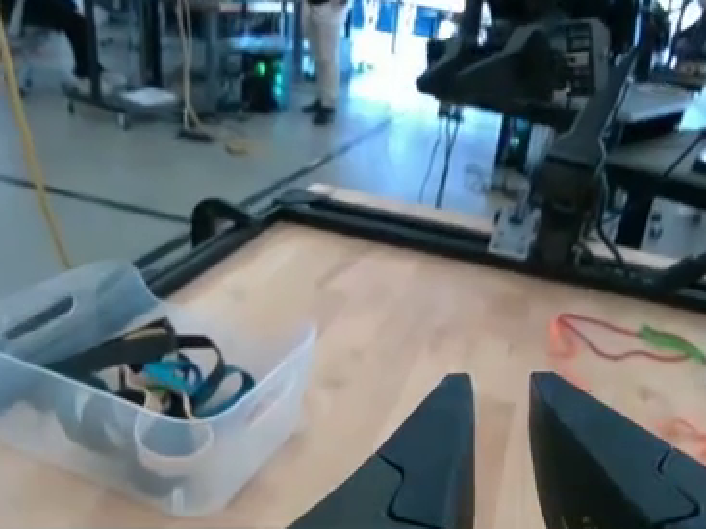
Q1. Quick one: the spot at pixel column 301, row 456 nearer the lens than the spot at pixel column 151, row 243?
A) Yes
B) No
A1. A

